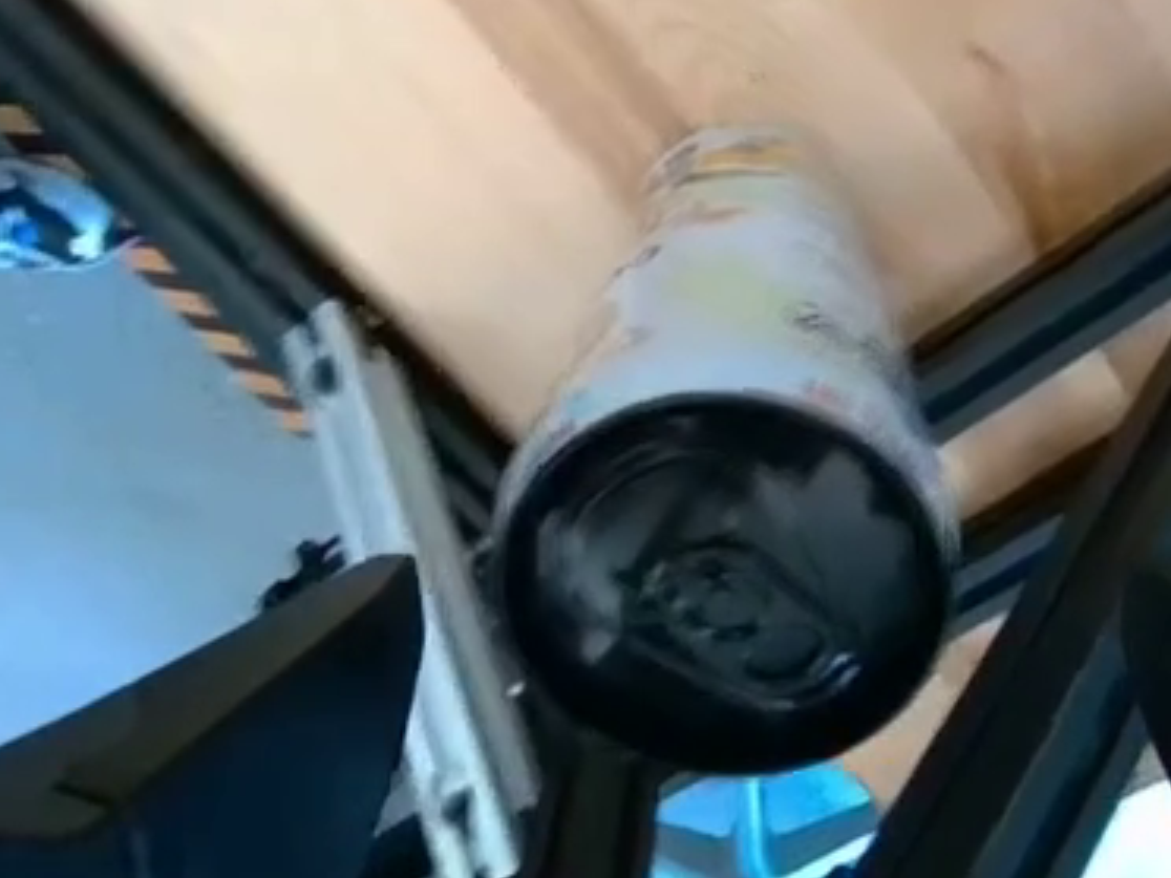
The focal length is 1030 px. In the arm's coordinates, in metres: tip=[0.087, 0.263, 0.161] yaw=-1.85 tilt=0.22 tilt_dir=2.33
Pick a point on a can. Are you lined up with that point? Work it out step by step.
Can: at (731, 448)
Where the gripper would land: (788, 535)
Gap right in the picture ≈ -0.007 m
Gap up in the picture ≈ 0.010 m
Picture right, in the arm's axes = (cos(yaw), sin(yaw)) = (cos(-1.85), sin(-1.85)) = (-0.276, -0.961)
Picture up, in the arm's axes = (-sin(yaw), cos(yaw)) = (0.961, -0.276)
Move = gap right · picture right + gap up · picture up = -0.007 · (-0.276, -0.961) + 0.010 · (0.961, -0.276) = (0.012, 0.004) m
New position = tip + move = (0.087, 0.263) + (0.012, 0.004) = (0.099, 0.267) m
Distance to move = √(0.012² + 0.004²) = 0.013 m
Lined up (within 0.02 m)? 0.013 < 0.02, so yes
